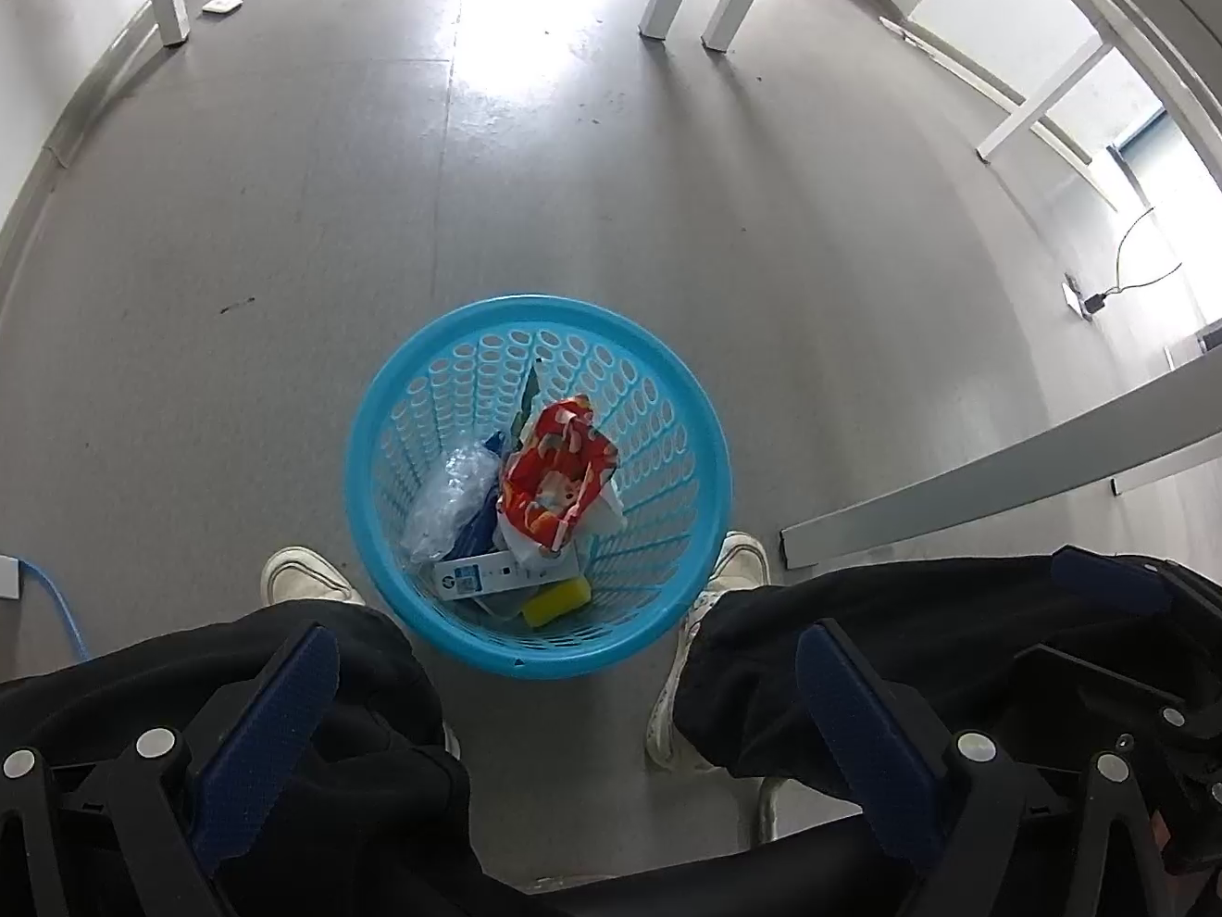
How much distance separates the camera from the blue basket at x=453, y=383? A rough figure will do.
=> Approx. 42 centimetres
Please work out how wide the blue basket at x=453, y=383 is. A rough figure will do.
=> Approx. 25 centimetres
